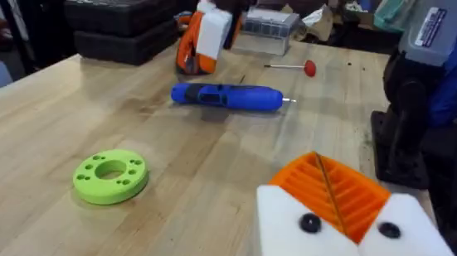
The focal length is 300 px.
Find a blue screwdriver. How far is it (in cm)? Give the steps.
Pixel: (233, 96)
Edge pixels: (171, 92), (292, 100)
Apparent size = √((292 - 171)² + (100 - 92)²) = 121 px
Physical size ≈ 23.8 cm
Distance = focal length · physical size / apparent size = 300 · 23.8 / 121 = 59.0 cm
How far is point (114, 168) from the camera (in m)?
0.406
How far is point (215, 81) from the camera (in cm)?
66.1
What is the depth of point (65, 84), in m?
0.613
